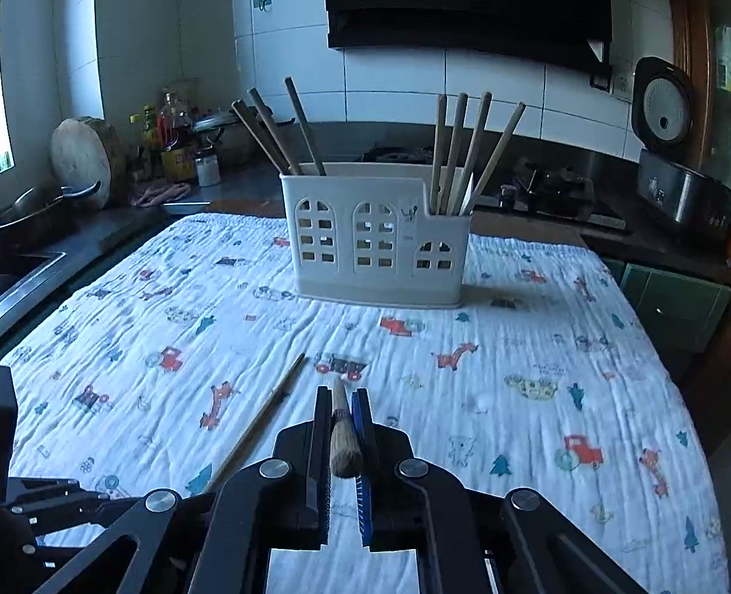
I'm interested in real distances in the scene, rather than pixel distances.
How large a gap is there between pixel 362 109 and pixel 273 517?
1.25 m

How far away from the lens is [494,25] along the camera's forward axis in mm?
826

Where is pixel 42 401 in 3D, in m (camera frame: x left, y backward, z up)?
(0.327, -0.251, -0.106)

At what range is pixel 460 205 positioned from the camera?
34.0cm

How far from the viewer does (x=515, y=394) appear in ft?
0.94

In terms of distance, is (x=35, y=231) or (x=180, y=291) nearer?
(x=180, y=291)

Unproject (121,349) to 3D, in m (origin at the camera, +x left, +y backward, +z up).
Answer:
(0.266, -0.333, -0.056)

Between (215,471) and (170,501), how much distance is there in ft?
0.64

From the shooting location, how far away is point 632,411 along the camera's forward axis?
0.841ft

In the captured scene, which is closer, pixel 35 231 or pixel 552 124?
pixel 35 231

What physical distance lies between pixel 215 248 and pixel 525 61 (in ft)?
3.52

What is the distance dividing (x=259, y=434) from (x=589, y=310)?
398 mm

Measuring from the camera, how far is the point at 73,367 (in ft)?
0.97

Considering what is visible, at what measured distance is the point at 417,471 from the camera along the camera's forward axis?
75 mm

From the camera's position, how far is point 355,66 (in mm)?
1032

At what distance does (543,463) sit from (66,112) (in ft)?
4.90

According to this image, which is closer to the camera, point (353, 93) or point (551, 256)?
point (551, 256)

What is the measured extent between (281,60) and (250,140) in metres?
0.32

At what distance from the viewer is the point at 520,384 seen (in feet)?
0.97

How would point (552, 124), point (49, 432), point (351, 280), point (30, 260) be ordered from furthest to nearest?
point (552, 124), point (30, 260), point (351, 280), point (49, 432)

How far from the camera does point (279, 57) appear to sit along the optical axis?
1.05m

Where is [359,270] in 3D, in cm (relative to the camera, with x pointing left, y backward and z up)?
(0.6, -38.7, 2.8)

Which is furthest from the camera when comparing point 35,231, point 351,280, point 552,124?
point 552,124
